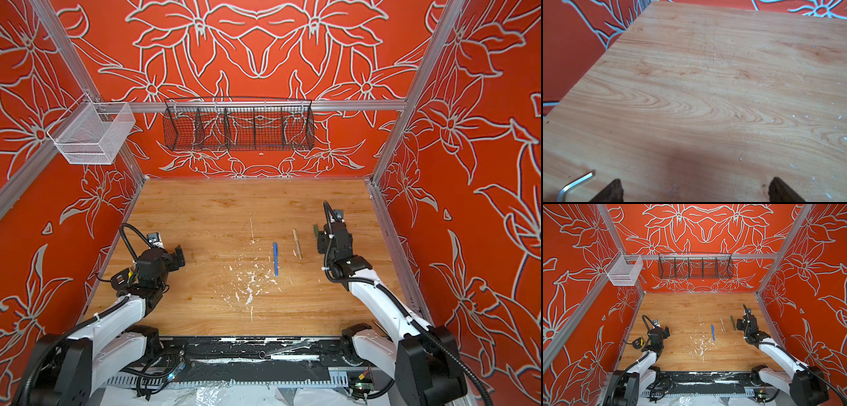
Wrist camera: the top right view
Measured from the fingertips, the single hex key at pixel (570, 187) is 16.5 cm away.
